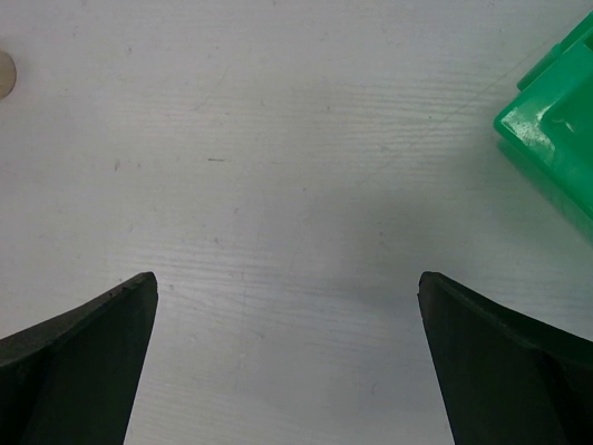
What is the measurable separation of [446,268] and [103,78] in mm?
217

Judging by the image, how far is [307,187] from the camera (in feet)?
0.74

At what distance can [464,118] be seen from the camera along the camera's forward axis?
0.20m

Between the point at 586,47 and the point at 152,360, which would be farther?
the point at 152,360

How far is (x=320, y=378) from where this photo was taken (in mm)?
230

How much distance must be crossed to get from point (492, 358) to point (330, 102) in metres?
0.15

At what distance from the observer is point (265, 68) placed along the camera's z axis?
226 mm

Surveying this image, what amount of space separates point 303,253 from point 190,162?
8.1cm

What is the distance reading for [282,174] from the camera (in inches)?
8.96

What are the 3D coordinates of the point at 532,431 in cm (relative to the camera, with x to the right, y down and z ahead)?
(4.3, 3.8, 8.0)

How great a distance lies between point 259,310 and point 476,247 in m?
0.12

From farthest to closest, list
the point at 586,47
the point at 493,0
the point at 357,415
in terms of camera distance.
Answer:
the point at 357,415 → the point at 493,0 → the point at 586,47

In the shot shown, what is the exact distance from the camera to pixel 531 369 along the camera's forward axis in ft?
0.26

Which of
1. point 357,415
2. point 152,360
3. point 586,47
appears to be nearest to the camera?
point 586,47

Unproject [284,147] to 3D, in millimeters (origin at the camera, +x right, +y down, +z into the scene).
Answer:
(-6, -38, 226)

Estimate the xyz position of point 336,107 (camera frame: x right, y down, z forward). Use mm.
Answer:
(20, -57, 218)

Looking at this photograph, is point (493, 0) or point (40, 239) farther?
point (40, 239)

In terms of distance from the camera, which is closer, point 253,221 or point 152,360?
point 253,221

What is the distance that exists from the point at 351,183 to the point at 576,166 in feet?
0.35

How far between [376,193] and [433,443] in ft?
0.42

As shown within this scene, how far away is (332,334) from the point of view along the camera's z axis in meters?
0.23

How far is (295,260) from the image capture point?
0.752ft

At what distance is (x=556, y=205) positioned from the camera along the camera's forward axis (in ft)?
0.64
